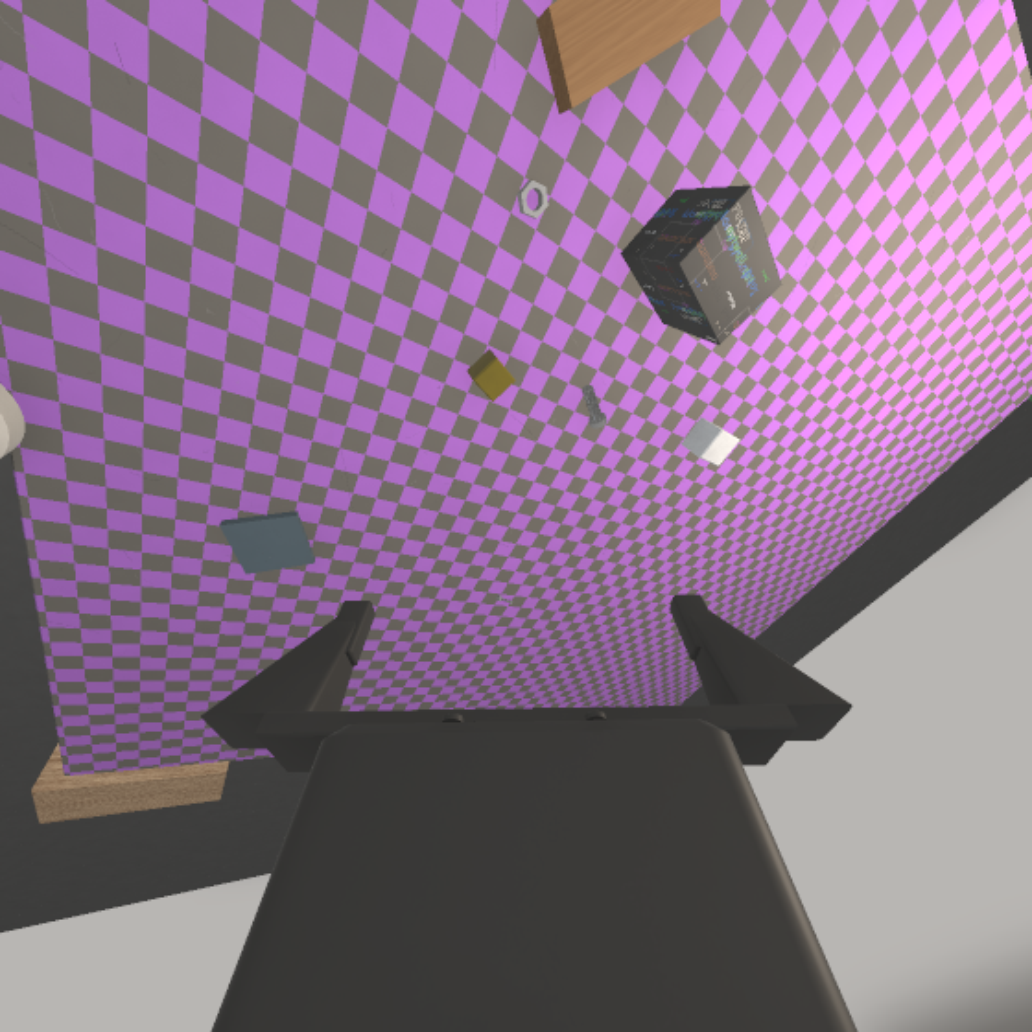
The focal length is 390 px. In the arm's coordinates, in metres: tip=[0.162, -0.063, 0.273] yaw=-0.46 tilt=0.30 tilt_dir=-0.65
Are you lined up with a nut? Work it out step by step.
Nut: pixel (540, 198)
Spot straight below the gripper: (429, 370)
Offset right in the image ~ 0.102 m
Offset up in the image ~ 0.115 m
Image right, in the arm's axes = (cos(yaw), sin(yaw)) = (cos(-0.46), sin(-0.46)) = (0.896, -0.444)
Image up, in the arm's axes = (-sin(yaw), cos(yaw)) = (0.444, 0.896)
Move = offset right * image right + offset up * image up = 0.102 * (0.896, -0.444) + 0.115 * (0.444, 0.896) = (0.142, 0.058) m
Target = tip + move = (0.162, -0.063) + (0.142, 0.058) = (0.304, -0.005) m
Length of the move = sqrt(0.142**2 + 0.058**2) = 0.153 m
Lined up (within 0.02 m)? 0.153 >= 0.02, so no
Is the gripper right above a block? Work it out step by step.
Block: pixel (491, 375)
Spot straight below the gripper: (429, 370)
Offset right in the image ~ 0.050 m
Offset up in the image ~ -0.001 m
Image right, in the arm's axes = (cos(yaw), sin(yaw)) = (cos(-0.46), sin(-0.46)) = (0.896, -0.444)
Image up, in the arm's axes = (-sin(yaw), cos(yaw)) = (0.444, 0.896)
Move = offset right * image right + offset up * image up = 0.050 * (0.896, -0.444) + (-0.001) * (0.444, 0.896) = (0.044, -0.023) m
Target = tip + move = (0.162, -0.063) + (0.044, -0.023) = (0.206, -0.086) m
Length of the move = sqrt(0.044**2 + (-0.023)**2) = 0.050 m
Lined up (within 0.02 m)? 0.050 >= 0.02, so no
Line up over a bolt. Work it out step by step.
Bolt: pixel (594, 408)
Spot straight below the gripper: (429, 370)
Offset right in the image ~ 0.159 m
Offset up in the image ~ -0.054 m
Image right, in the arm's axes = (cos(yaw), sin(yaw)) = (cos(-0.46), sin(-0.46)) = (0.896, -0.444)
Image up, in the arm's axes = (-sin(yaw), cos(yaw)) = (0.444, 0.896)
Move = offset right * image right + offset up * image up = 0.159 * (0.896, -0.444) + (-0.054) * (0.444, 0.896) = (0.118, -0.119) m
Target = tip + move = (0.162, -0.063) + (0.118, -0.119) = (0.280, -0.182) m
Length of the move = sqrt(0.118**2 + (-0.119)**2) = 0.168 m
Lined up to begin with (within 0.02 m)? 0.168 >= 0.02, so no
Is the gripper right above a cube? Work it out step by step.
Cube: pixel (710, 441)
Spot straight below the gripper: (429, 370)
Offset right in the image ~ 0.304 m
Offset up in the image ~ -0.108 m
Image right, in the arm's axes = (cos(yaw), sin(yaw)) = (cos(-0.46), sin(-0.46)) = (0.896, -0.444)
Image up, in the arm's axes = (-sin(yaw), cos(yaw)) = (0.444, 0.896)
Move = offset right * image right + offset up * image up = 0.304 * (0.896, -0.444) + (-0.108) * (0.444, 0.896) = (0.224, -0.232) m
Target = tip + move = (0.162, -0.063) + (0.224, -0.232) = (0.386, -0.295) m
Length of the move = sqrt(0.224**2 + (-0.232)**2) = 0.322 m
Lined up (within 0.02 m)? 0.322 >= 0.02, so no
